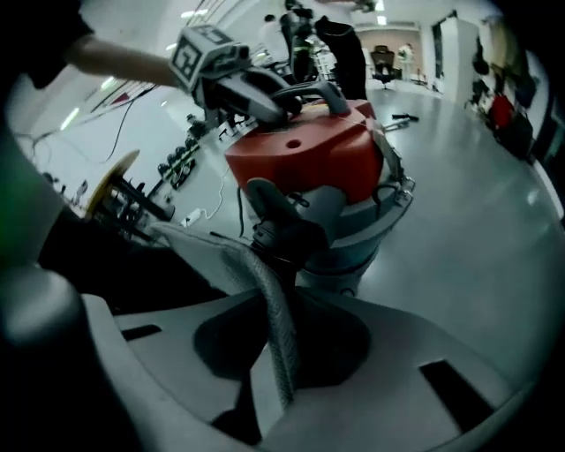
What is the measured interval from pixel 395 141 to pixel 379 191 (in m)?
1.012

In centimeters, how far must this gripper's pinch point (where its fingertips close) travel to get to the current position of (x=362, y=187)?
13.0

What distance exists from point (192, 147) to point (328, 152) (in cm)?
431.1

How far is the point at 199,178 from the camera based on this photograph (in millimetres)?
1505

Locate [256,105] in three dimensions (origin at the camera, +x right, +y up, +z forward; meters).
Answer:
(-0.034, 0.153, 0.138)

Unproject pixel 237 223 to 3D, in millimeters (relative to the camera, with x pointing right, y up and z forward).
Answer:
(-268, -3, 762)

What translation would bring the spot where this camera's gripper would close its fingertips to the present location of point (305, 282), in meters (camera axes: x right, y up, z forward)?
(0.086, -0.154, 0.336)

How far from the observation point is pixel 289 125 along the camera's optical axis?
0.144 m

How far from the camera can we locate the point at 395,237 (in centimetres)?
42.0

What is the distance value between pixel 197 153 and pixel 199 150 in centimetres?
12.5

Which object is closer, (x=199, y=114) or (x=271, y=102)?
(x=271, y=102)

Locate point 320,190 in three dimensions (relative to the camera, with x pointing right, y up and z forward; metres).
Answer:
(0.037, 0.032, 0.123)

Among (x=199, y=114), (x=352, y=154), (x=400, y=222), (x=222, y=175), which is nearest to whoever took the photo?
(x=352, y=154)

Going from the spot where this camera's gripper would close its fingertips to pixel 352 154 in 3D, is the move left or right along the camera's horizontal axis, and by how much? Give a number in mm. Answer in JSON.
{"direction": "right", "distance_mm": 72}

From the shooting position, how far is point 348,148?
10.6 centimetres

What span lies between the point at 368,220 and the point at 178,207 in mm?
1729

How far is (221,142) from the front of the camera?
7.201 feet

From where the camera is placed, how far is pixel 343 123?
0.113m

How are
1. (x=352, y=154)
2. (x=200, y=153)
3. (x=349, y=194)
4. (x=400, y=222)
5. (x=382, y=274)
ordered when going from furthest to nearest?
(x=200, y=153)
(x=400, y=222)
(x=382, y=274)
(x=349, y=194)
(x=352, y=154)

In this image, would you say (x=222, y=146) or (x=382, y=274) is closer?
(x=382, y=274)

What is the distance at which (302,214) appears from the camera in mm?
122

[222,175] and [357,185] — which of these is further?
[222,175]

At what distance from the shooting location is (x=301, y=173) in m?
0.117

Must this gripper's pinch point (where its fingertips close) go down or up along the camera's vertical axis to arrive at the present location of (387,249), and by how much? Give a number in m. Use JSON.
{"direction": "down", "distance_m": 0.043}

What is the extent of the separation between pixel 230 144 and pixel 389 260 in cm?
229.1

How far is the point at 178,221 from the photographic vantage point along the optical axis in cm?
110.7

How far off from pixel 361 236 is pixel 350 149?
95 mm
